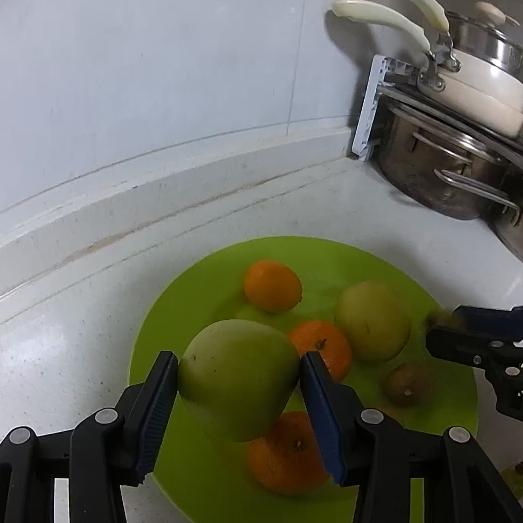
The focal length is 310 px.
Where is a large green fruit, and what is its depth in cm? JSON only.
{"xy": [238, 369], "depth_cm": 10.0}
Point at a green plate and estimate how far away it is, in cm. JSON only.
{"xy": [202, 471], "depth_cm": 12.4}
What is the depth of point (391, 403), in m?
0.16
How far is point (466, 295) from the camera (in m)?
0.24
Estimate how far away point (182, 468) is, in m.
0.12
